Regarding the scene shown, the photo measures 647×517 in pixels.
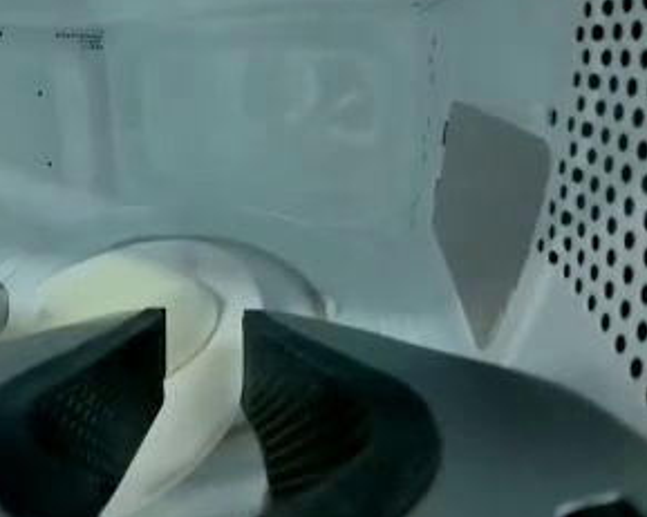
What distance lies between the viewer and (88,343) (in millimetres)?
77

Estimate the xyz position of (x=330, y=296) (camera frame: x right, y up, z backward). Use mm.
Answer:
(4, -23, -224)

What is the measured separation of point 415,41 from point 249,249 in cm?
19.3

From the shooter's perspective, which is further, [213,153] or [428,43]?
[213,153]

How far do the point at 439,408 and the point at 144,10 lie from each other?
0.28m

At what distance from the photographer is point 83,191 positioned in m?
0.26

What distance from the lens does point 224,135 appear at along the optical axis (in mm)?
261

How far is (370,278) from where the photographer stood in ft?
0.79

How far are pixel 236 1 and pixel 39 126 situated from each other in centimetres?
19.7

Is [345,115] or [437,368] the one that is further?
[345,115]

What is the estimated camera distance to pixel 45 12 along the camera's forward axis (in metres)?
0.13

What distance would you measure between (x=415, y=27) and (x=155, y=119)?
229mm

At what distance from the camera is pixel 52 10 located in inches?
5.31

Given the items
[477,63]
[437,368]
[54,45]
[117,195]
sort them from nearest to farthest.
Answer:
[437,368], [477,63], [54,45], [117,195]

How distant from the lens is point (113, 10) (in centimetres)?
17.0

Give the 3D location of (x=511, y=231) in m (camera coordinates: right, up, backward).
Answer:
(0.058, 0.005, -0.107)

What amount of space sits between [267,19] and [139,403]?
248 mm

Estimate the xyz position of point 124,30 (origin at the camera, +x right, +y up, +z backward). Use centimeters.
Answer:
(-16.4, 19.2, -20.8)

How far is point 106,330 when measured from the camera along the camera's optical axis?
87 mm

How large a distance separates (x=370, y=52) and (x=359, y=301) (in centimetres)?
17.0

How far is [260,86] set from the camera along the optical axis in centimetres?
23.9

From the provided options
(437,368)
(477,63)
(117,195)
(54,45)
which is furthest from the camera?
(117,195)
